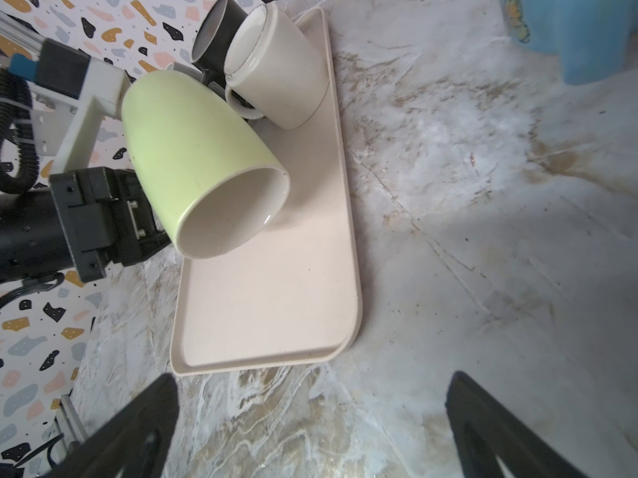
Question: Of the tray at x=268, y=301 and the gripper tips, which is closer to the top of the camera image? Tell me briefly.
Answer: The tray at x=268, y=301 is closer to the top edge than the gripper tips.

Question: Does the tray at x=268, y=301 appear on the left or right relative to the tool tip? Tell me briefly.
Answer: Hmm, left.

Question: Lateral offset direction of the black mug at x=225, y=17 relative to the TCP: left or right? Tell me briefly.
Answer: It's left for the black mug at x=225, y=17.

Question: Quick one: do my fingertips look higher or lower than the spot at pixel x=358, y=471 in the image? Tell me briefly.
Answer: The fingertips are higher in the image.

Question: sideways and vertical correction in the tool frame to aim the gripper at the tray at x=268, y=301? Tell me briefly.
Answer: Shift 2 inches left and 3 inches down.

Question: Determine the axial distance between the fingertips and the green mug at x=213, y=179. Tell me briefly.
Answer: About 3 inches.

